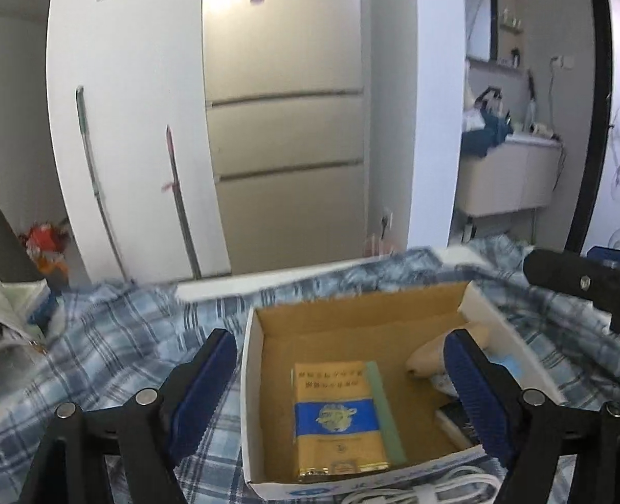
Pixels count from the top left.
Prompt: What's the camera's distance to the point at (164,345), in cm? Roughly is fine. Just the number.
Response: 31

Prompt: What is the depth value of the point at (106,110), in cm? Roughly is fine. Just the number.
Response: 118

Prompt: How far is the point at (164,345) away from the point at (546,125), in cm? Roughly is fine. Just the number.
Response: 229

